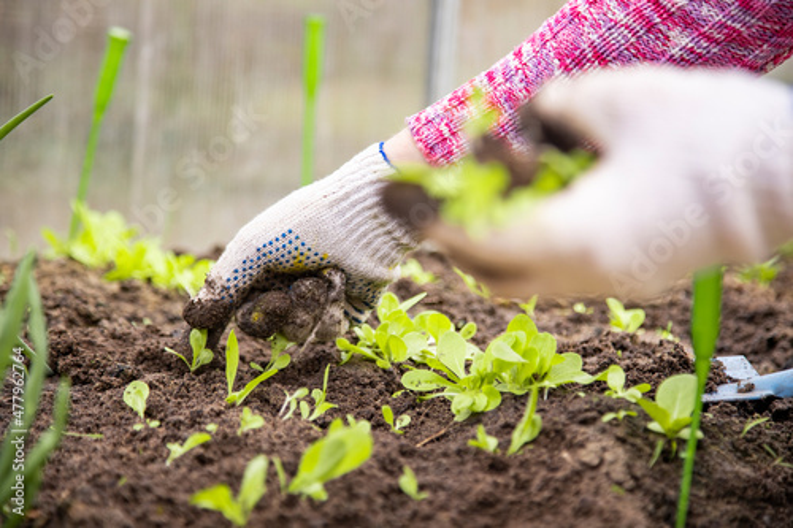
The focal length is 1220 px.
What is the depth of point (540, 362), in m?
0.77
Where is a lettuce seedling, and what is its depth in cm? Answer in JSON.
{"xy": [532, 359], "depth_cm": 76.6}
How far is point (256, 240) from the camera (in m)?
0.84
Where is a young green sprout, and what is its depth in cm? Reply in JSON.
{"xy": [671, 411], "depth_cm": 71.5}
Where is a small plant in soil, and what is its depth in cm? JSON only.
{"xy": [387, 335], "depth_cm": 84.8}
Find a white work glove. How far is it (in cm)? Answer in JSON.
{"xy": [311, 244], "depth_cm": 83.2}
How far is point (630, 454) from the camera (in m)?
0.71
